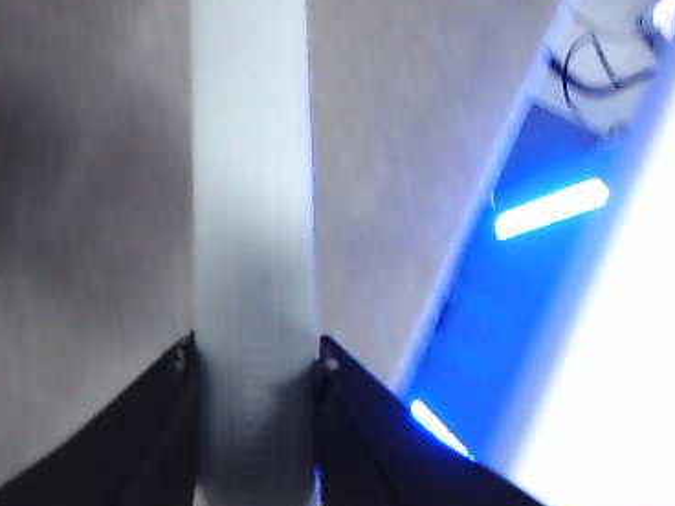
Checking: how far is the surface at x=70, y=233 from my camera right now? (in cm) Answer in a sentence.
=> That's 23.6 cm.
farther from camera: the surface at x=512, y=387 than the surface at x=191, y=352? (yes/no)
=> Yes
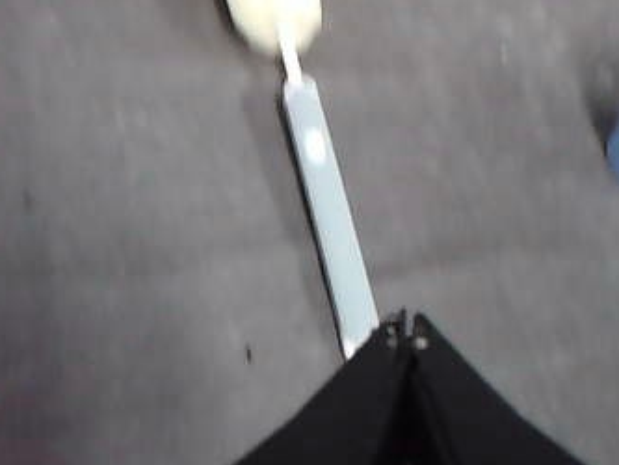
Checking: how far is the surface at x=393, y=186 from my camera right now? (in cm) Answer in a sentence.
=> That's 45.5 cm.
